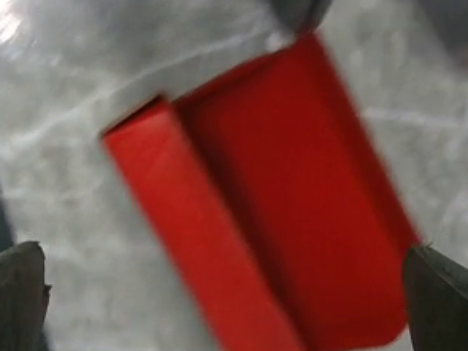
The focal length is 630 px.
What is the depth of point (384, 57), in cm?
28.4
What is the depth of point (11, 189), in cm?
27.5
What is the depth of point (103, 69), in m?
0.271
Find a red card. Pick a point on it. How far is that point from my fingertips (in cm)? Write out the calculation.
Where the fingertips would meet: pixel (222, 258), depth ≈ 14.9 cm
Red card: pixel (256, 175), depth ≈ 26.5 cm
Ahead = object depth − fingertip depth = 26.5 − 14.9 = 11.6 cm
Right of the fingertips ≈ 1.0 cm
Down from the fingertips ≈ -2.1 cm
Straight-line distance = √(ahead² + right² + down²) = √(11.6² + 1.0² + (-2.1)²) = 11.8 cm
